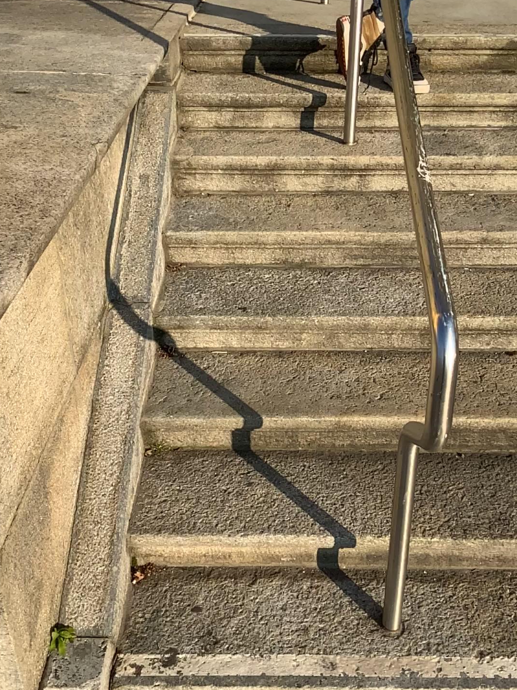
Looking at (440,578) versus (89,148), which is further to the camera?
(440,578)

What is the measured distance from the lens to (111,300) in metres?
2.07

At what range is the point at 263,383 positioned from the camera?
2200 millimetres

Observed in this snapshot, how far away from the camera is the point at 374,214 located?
2.59 metres

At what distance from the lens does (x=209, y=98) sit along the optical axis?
9.75 ft

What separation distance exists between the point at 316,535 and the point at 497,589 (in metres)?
0.46

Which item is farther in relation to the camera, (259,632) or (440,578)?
(440,578)

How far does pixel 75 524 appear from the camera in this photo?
71.0 inches

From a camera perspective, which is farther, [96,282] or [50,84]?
[50,84]

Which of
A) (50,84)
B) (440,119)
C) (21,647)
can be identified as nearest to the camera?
(21,647)

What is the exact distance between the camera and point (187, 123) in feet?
9.24

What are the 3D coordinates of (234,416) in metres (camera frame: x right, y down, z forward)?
(-0.07, 0.19, 2.09)

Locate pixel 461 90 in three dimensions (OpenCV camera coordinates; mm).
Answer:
(793, -991, 2964)

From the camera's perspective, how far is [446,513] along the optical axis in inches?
75.1

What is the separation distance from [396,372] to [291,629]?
0.80 meters

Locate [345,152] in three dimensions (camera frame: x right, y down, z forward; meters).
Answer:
(0.32, -0.70, 2.76)

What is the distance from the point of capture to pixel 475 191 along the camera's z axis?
258 centimetres

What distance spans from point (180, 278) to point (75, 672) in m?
1.17

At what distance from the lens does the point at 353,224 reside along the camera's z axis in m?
2.54

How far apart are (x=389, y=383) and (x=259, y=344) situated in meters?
0.39

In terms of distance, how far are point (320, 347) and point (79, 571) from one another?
0.93 metres

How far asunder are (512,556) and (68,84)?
1668 millimetres

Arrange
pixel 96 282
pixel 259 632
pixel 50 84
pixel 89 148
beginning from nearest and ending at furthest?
pixel 89 148 → pixel 259 632 → pixel 96 282 → pixel 50 84
